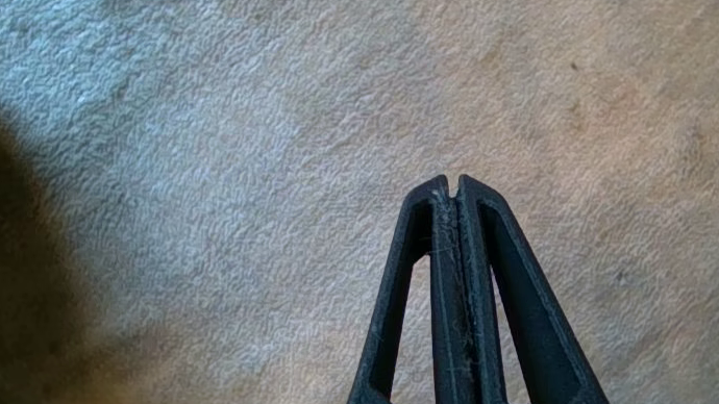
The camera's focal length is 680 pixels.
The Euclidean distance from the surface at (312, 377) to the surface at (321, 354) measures 1 inch.
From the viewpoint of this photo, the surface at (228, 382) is 24 inches away.
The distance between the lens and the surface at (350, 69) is 24 inches.
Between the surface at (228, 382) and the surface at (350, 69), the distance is 12 inches.
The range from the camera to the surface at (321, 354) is 24 inches.
